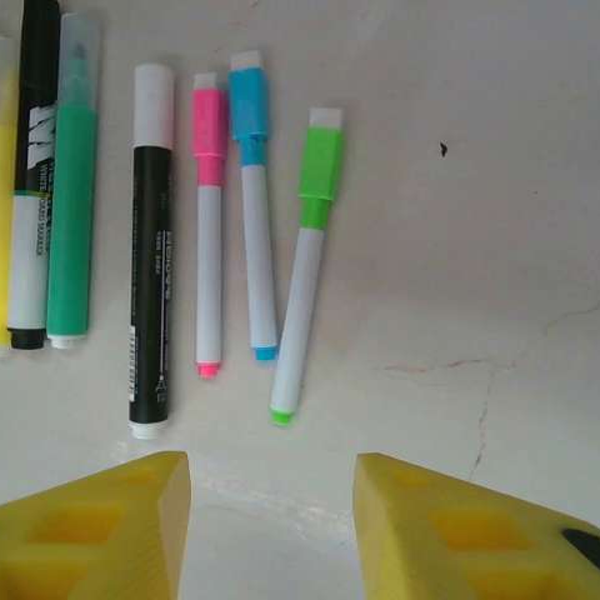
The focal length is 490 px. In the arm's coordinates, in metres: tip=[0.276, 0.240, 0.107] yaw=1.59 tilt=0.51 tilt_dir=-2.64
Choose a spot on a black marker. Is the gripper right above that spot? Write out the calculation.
Black marker: pixel (151, 238)
Where the gripper would land: (333, 386)
Error right in the image ≈ -0.068 m
Error up in the image ≈ 0.055 m
Image right, in the arm's axes = (cos(yaw), sin(yaw)) = (cos(1.59), sin(1.59)) = (-0.019, 1.000)
Image up, in the arm's axes = (-sin(yaw), cos(yaw)) = (-1.000, -0.019)
Move = error right × image right + error up × image up = -0.068 × (-0.019, 1.000) + 0.055 × (-1.000, -0.019) = (-0.054, -0.069) m
Target = tip + move = (0.276, 0.240) + (-0.054, -0.069) = (0.222, 0.171) m
Length of the move = √((-0.054)² + (-0.069)²) = 0.088 m
Lined up (within 0.02 m)? 0.088 ≥ 0.02, so no
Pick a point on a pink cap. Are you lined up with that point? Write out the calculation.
Pink cap: pixel (210, 106)
Where the gripper would land: (333, 386)
Error right in the image ≈ -0.044 m
Error up in the image ≈ 0.103 m
Image right, in the arm's axes = (cos(yaw), sin(yaw)) = (cos(1.59), sin(1.59)) = (-0.019, 1.000)
Image up, in the arm's axes = (-sin(yaw), cos(yaw)) = (-1.000, -0.019)
Move = error right × image right + error up × image up = -0.044 × (-0.019, 1.000) + 0.103 × (-1.000, -0.019) = (-0.102, -0.046) m
Target = tip + move = (0.276, 0.240) + (-0.102, -0.046) = (0.174, 0.194) m
Length of the move = √((-0.102)² + (-0.046)²) = 0.112 m
Lined up (within 0.02 m)? 0.112 ≥ 0.02, so no
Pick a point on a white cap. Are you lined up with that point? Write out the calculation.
White cap: pixel (151, 78)
Where the gripper would land: (333, 386)
Error right in the image ≈ -0.068 m
Error up in the image ≈ 0.116 m
Image right, in the arm's axes = (cos(yaw), sin(yaw)) = (cos(1.59), sin(1.59)) = (-0.019, 1.000)
Image up, in the arm's axes = (-sin(yaw), cos(yaw)) = (-1.000, -0.019)
Move = error right × image right + error up × image up = -0.068 × (-0.019, 1.000) + 0.116 × (-1.000, -0.019) = (-0.115, -0.070) m
Target = tip + move = (0.276, 0.240) + (-0.115, -0.070) = (0.161, 0.170) m
Length of the move = √((-0.115)² + (-0.070)²) = 0.135 m
Lined up (within 0.02 m)? 0.135 ≥ 0.02, so no
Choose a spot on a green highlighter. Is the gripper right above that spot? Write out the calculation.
Green highlighter: pixel (80, 53)
Where the gripper would land: (333, 386)
Error right in the image ≈ -0.102 m
Error up in the image ≈ 0.131 m
Image right, in the arm's axes = (cos(yaw), sin(yaw)) = (cos(1.59), sin(1.59)) = (-0.019, 1.000)
Image up, in the arm's axes = (-sin(yaw), cos(yaw)) = (-1.000, -0.019)
Move = error right × image right + error up × image up = -0.102 × (-0.019, 1.000) + 0.131 × (-1.000, -0.019) = (-0.129, -0.104) m
Target = tip + move = (0.276, 0.240) + (-0.129, -0.104) = (0.147, 0.136) m
Length of the move = √((-0.129)² + (-0.104)²) = 0.166 m
Lined up (within 0.02 m)? 0.166 ≥ 0.02, so no
